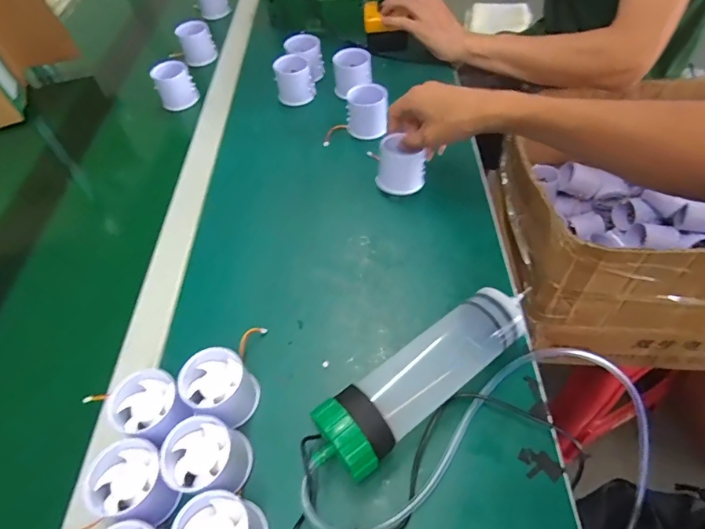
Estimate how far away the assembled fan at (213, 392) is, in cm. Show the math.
Endpoints: (190, 357), (250, 418)
Physical size ≈ 7.3 cm
Apparent size = √((250 − 190)² + (418 − 357)²) = 86 px
Focal length ≈ 450 px
Distance from the camera = focal length × physical size / apparent size = 450 × 7.3 / 86 = 38.2 cm
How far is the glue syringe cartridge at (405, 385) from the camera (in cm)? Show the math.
Endpoints: (316, 465), (505, 293)
Physical size ≈ 21.4 cm
Apparent size = √((505 − 316)² + (465 − 293)²) = 256 px
Distance from the camera = focal length × physical size / apparent size = 450 × 21.4 / 256 = 37.6 cm
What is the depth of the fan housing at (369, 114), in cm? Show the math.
Endpoints: (367, 83), (367, 140)
Physical size ≈ 7.7 cm
Apparent size = 140 − 83 = 57 px
Distance from the camera = focal length × physical size / apparent size = 450 × 7.7 / 57 = 60.8 cm
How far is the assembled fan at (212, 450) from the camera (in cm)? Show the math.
Endpoints: (159, 454), (253, 454)
Physical size ≈ 7.3 cm
Apparent size = 253 − 159 = 94 px
Distance from the camera = focal length × physical size / apparent size = 450 × 7.3 / 94 = 34.9 cm
